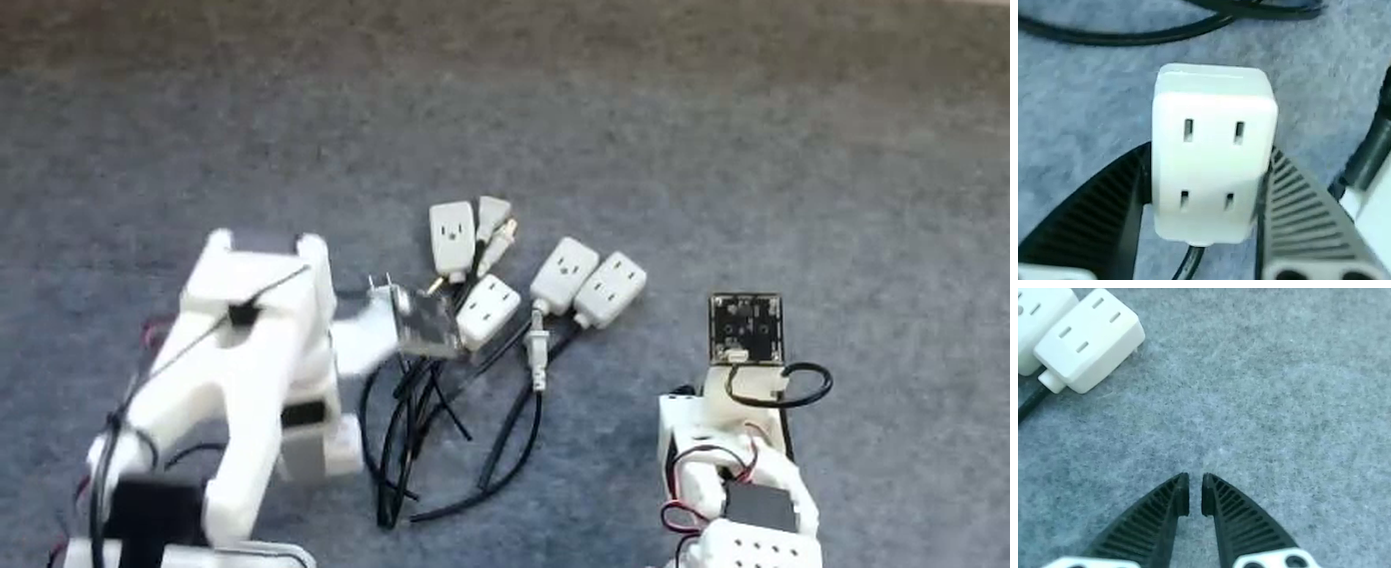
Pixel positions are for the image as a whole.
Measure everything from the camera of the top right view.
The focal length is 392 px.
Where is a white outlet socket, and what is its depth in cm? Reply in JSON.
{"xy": [1211, 143], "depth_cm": 10.4}
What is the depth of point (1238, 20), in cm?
12.2
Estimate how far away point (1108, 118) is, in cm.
12.8
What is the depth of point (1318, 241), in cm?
8.6
